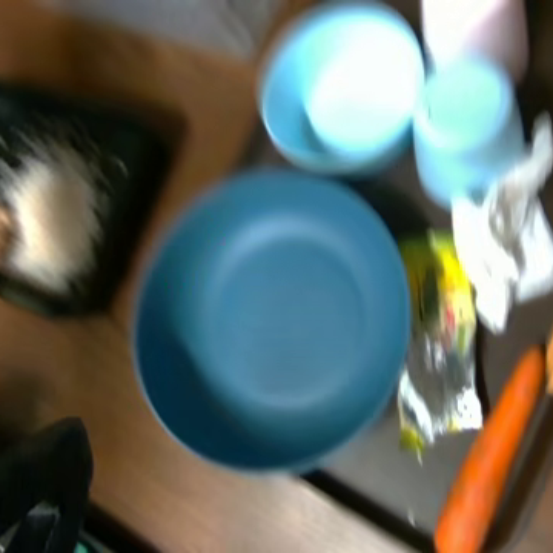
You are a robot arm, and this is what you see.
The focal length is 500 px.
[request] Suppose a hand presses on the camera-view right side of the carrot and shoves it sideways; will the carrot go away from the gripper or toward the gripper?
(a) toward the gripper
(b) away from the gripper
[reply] a
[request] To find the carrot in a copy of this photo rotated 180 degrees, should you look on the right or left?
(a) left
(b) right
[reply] a
